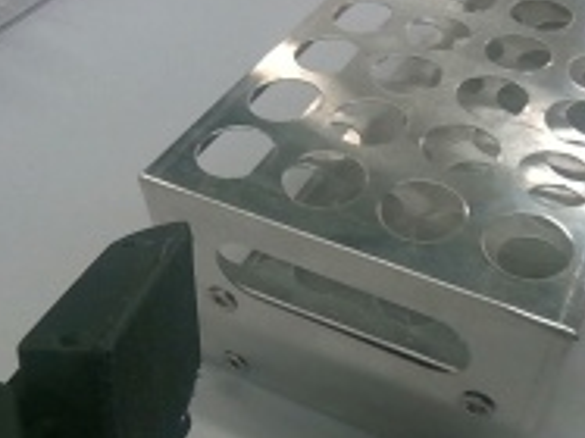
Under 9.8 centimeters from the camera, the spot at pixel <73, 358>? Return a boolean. true
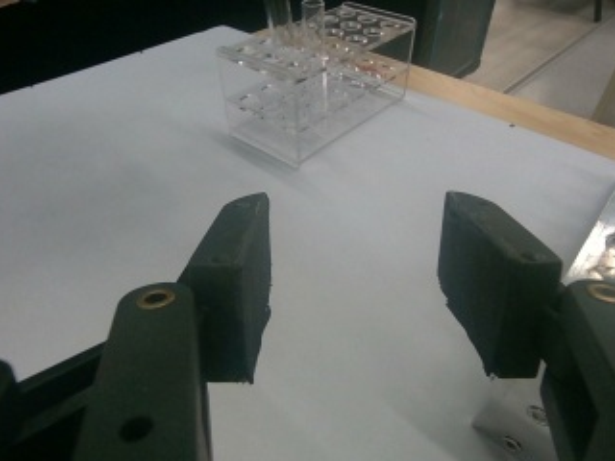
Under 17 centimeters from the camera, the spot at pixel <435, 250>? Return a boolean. false
